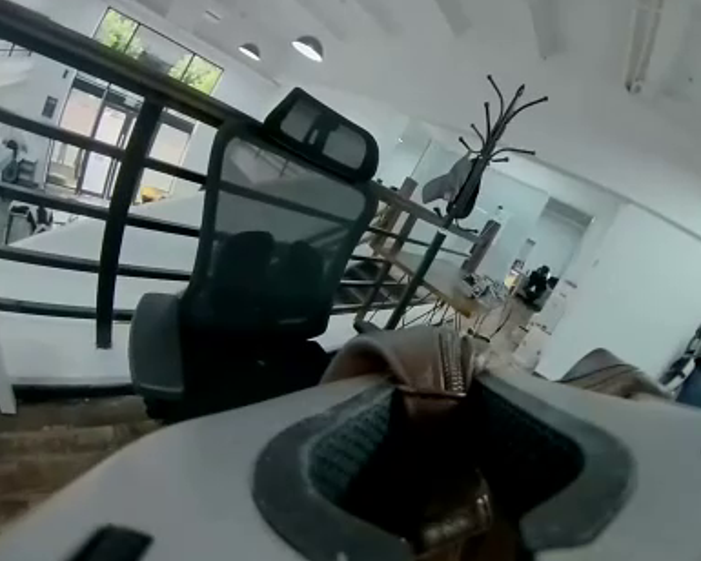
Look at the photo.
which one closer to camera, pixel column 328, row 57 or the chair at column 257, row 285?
chair at column 257, row 285
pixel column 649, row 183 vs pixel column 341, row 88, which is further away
pixel column 341, row 88
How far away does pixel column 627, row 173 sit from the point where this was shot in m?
1.66
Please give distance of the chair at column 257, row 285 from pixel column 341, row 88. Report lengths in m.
4.83
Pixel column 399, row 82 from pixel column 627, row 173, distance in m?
3.42
